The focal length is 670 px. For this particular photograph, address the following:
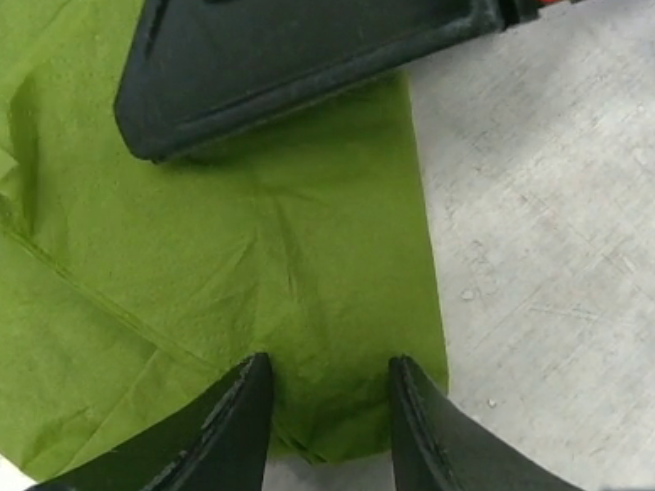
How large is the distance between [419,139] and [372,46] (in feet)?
0.20

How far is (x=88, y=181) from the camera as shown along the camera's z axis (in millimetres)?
158

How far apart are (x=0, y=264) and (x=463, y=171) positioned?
113mm

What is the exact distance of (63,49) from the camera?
16.7 centimetres

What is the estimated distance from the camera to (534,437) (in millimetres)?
157

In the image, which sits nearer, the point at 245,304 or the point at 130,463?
the point at 130,463

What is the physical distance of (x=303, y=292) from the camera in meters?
0.15

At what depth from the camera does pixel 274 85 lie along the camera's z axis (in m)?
0.12

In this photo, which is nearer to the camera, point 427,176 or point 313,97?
point 313,97

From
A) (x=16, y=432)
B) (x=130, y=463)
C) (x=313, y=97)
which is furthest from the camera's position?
(x=16, y=432)

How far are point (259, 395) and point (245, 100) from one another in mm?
57

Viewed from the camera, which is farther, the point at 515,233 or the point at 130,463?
the point at 515,233

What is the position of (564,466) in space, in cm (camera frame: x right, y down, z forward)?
(5.8, 5.4, 15.6)

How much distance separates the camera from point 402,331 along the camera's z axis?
0.510 feet

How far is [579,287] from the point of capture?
0.17 metres

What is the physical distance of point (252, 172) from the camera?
0.16 m

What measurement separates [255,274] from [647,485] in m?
0.11

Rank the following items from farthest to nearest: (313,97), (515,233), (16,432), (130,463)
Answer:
1. (515,233)
2. (16,432)
3. (313,97)
4. (130,463)

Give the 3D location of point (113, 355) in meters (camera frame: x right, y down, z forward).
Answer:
(-0.049, 0.025, 0.152)

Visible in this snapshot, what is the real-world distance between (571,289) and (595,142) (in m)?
0.04

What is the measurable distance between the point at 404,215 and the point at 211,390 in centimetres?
6.8

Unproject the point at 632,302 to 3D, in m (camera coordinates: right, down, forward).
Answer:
(0.078, 0.015, 0.166)

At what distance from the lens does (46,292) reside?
15.5 centimetres
